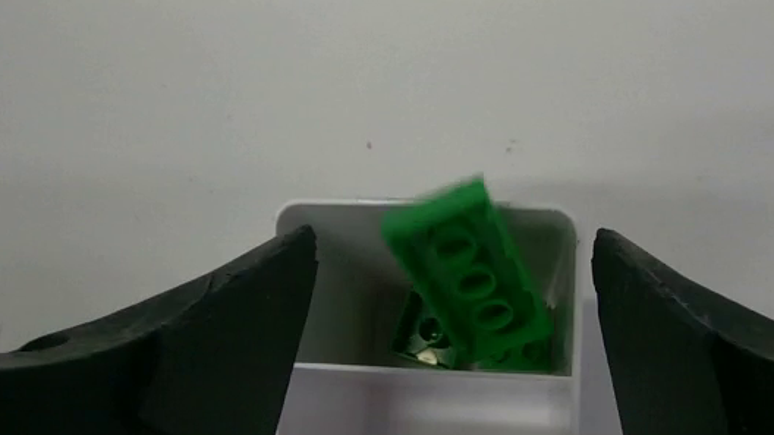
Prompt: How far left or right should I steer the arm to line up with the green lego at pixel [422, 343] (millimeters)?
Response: left 14 millimeters

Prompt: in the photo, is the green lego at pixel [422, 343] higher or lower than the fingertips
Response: lower

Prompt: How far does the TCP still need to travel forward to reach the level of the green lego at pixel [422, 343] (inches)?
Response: 0.4 inches

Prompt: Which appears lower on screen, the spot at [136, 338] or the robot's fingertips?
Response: the spot at [136, 338]

